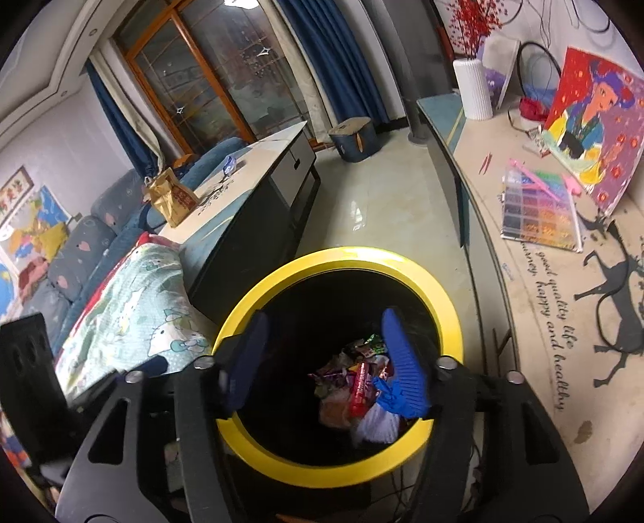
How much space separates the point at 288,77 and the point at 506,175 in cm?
213.7

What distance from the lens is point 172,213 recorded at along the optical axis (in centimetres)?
100.7

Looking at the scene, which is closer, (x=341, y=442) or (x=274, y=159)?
(x=341, y=442)

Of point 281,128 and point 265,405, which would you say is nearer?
point 265,405

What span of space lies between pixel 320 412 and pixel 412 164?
4.587 feet

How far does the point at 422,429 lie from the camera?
138 millimetres

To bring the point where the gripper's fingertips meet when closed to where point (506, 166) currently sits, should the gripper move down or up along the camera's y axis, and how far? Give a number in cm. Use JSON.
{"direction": "up", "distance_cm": 22.6}

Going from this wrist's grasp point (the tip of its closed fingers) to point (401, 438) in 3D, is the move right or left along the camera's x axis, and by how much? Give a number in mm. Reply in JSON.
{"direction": "right", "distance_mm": 59}

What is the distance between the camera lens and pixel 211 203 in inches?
39.74

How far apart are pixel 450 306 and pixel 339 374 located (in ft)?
0.81

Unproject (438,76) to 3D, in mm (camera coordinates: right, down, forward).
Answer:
(719, -1111, 1109)

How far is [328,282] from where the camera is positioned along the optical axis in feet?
1.08

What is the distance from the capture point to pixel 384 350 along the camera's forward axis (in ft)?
1.31

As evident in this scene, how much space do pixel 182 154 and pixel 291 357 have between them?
113.52 inches

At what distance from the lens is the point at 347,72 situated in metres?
1.42

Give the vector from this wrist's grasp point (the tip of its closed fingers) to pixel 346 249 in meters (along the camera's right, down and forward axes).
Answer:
(0.029, -0.045, 0.179)

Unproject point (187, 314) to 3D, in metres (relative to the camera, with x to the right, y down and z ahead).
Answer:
(-0.206, 0.088, 0.333)

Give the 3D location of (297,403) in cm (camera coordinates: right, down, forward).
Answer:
(-4.0, 24.1, 35.5)

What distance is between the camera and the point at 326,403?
35.2 centimetres

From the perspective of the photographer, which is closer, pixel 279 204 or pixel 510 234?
pixel 510 234

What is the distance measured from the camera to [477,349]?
565 mm

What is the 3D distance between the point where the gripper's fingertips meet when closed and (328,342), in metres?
0.29

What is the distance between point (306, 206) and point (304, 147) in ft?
1.26

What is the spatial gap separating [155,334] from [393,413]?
359mm

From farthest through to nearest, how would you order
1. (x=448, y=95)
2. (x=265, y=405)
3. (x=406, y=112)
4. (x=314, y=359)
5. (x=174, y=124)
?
(x=174, y=124)
(x=406, y=112)
(x=448, y=95)
(x=314, y=359)
(x=265, y=405)

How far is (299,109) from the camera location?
6.651 feet

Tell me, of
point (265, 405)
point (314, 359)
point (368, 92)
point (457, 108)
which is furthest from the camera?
point (368, 92)
